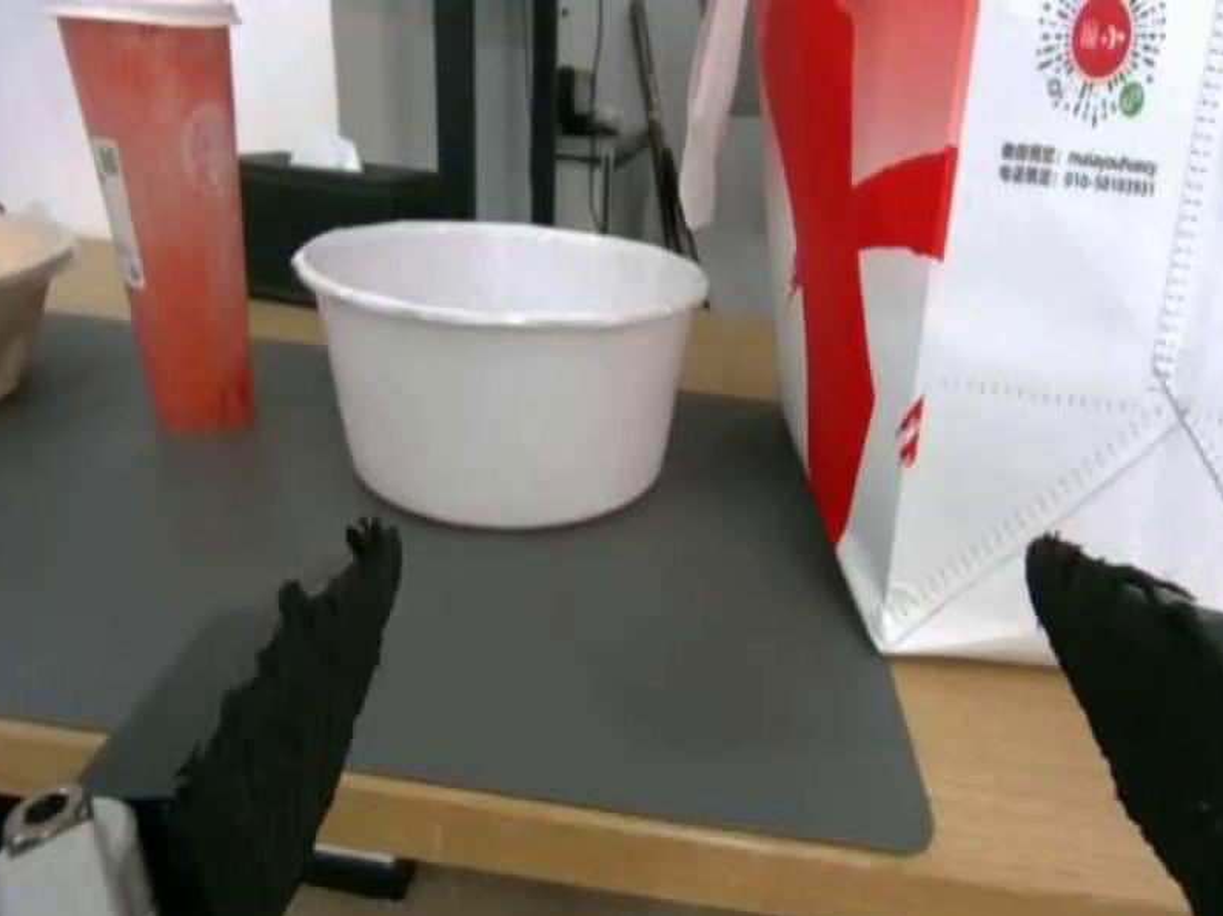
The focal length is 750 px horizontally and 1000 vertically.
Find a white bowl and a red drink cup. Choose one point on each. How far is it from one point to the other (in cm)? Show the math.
White bowl: at (507, 356), depth: about 34.7 cm
Red drink cup: at (148, 59), depth: about 38.7 cm
Gap in the image plane: about 23.3 cm
Depth gap = 38.7 - 34.7 = 4.0 cm
Distance = sqrt(gap in the image plane^2 + depth gap^2) = sqrt(23.3^2 + 4.0^2) = 23.6 cm
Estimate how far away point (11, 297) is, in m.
0.441
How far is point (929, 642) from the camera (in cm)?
33.8
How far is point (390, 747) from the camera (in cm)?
26.6
